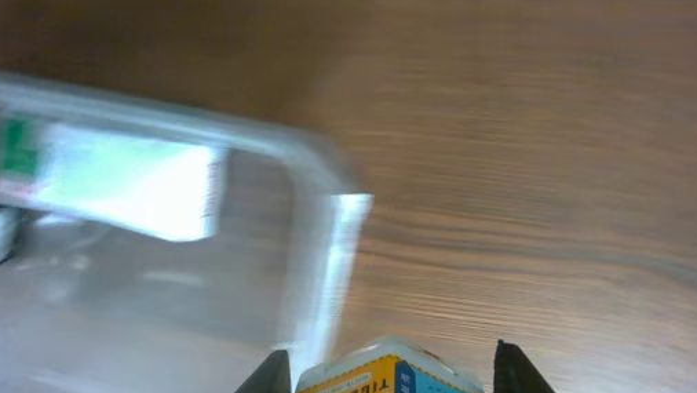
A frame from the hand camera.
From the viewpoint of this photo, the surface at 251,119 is 0.261 meters away.
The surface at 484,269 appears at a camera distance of 0.237 meters.
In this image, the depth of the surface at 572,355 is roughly 0.229 meters.
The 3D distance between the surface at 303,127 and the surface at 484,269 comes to 0.127 meters.
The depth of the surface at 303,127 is 0.255 meters.
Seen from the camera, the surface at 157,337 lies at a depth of 0.276 meters.
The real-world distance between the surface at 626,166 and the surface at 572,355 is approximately 0.103 meters.
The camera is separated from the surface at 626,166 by 0.222 meters.
